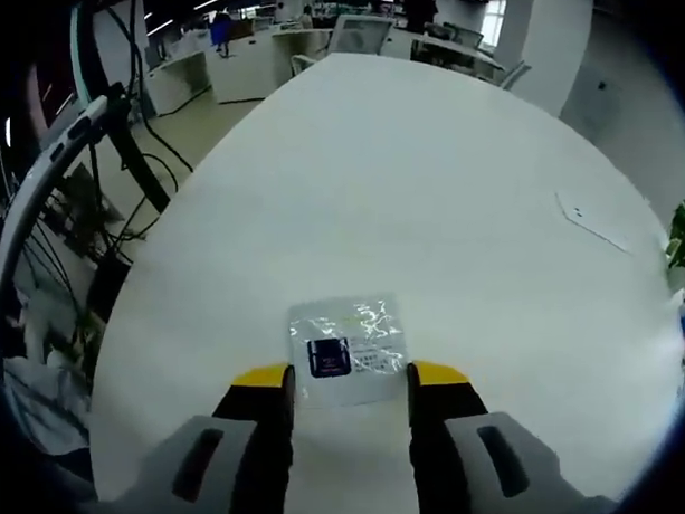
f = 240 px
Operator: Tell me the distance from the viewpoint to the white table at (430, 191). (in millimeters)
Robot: That's 202 millimeters.
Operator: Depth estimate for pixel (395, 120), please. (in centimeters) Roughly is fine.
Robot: 27 centimeters.
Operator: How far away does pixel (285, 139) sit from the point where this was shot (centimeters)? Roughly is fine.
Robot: It's 24 centimeters away.
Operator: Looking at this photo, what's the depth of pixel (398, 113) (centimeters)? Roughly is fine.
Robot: It's roughly 29 centimeters from the lens.
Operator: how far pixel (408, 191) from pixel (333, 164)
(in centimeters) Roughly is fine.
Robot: roughly 8 centimeters
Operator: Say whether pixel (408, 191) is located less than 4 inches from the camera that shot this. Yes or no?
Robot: No.
